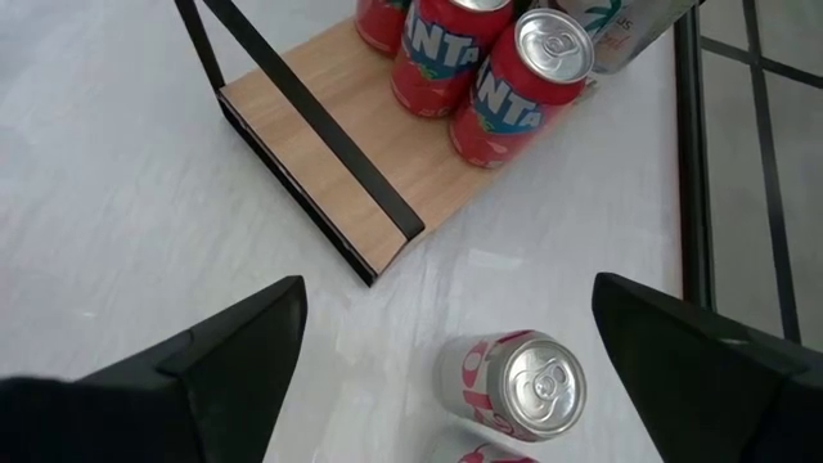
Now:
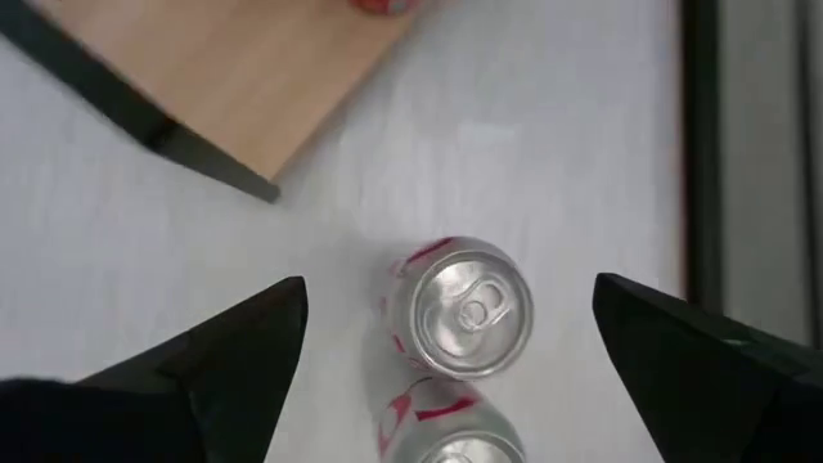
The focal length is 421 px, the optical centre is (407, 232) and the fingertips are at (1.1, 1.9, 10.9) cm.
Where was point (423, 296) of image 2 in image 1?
[511, 369]
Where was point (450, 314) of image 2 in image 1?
[531, 387]
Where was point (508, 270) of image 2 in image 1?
[568, 354]
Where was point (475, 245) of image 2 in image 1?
[543, 335]
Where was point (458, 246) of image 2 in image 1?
[532, 336]
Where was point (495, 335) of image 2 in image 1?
[563, 402]
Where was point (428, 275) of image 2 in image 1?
[514, 355]
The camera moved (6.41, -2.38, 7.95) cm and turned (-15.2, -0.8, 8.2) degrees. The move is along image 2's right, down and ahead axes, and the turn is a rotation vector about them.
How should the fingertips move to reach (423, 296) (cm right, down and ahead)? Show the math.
In image 1: (511, 369)
Lens distortion: small
Without the rotation = (511, 369) rotated by (15.2, 0.8, -8.2) degrees = (523, 238)
Disparity in x = 523 - 423 = 100 px
Pixels from centre = 523 - 407 = 116 px
Depth = (focal length · move right - pixels from centre · move ahead) / disparity = (421 · 6.41 - 116 · 7.95) / 100 = (2698.61 - 922.2) / 100 = 1776.41 / 100 = 17.8 cm
Right of the camera = (x - centre x) · depth / focal length = (423 - 407) · 17.8 / 421 = 0.7 cm
Down from the camera = (y - centre y) · depth / focal length = (296 - 232) · 17.8 / 421 = 2.7 cm
From the fingertips = (right, down, depth) - fingertips = (0.7, 2.7, 17.8) - (1.1, 1.9, 10.9) = (-0.4, 0.8, 6.9) cm
Is that point where the fingertips would close? no
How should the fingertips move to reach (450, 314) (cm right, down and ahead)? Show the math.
In image 1: (531, 387)
Lens distortion: small
Without the rotation = (531, 387) rotated by (15.2, 0.8, -8.2) degrees = (543, 251)
Disparity in x = 543 - 450 = 93 px
Pixels from centre = 543 - 407 = 136 px
Depth = (focal length · move right - pixels from centre · move ahead) / disparity = (421 · 6.41 - 136 · 7.95) / 93 = (2698.61 - 1081.2) / 93 = 1617.41 / 93 = 17.4 cm
Right of the camera = (x - centre x) · depth / focal length = (450 - 407) · 17.4 / 421 = 1.8 cm
Down from the camera = (y - centre y) · depth / focal length = (314 - 232) · 17.4 / 421 = 3.4 cm
From the fingertips = (right, down, depth) - fingertips = (1.8, 3.4, 17.4) - (1.1, 1.9, 10.9) = (0.7, 1.5, 6.5) cm
Is that point where the fingertips would close? no
